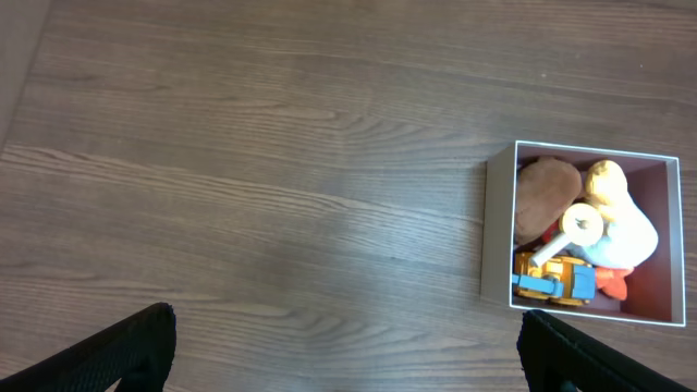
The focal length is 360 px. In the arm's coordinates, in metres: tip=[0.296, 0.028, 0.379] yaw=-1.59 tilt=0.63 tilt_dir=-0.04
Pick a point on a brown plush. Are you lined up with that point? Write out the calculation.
Brown plush: at (548, 190)
Going straight down, the gripper lands at: (344, 272)
Offset right in the picture ≈ 0.242 m
Offset up in the picture ≈ 0.102 m
Picture right, in the arm's axes = (cos(yaw), sin(yaw)) = (cos(-1.59), sin(-1.59)) = (-0.019, -1.000)
Picture up, in the arm's axes = (-sin(yaw), cos(yaw)) = (1.000, -0.019)
Move = offset right × picture right + offset up × picture up = 0.242 × (-0.019, -1.000) + 0.102 × (1.000, -0.019) = (0.097, -0.244) m
Target = tip + move = (0.296, 0.028) + (0.097, -0.244) = (0.393, -0.216) m
Length of the move = √(0.097² + (-0.244)²) = 0.263 m
Lined up (within 0.02 m)? 0.263 ≥ 0.02, so no
